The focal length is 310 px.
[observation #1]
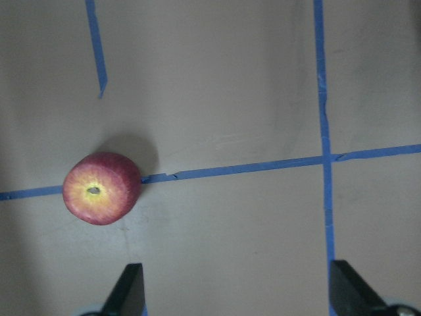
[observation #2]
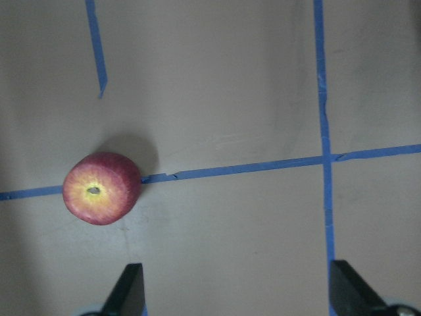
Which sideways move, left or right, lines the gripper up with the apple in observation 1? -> Left.
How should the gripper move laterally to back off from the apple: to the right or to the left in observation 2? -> Right.
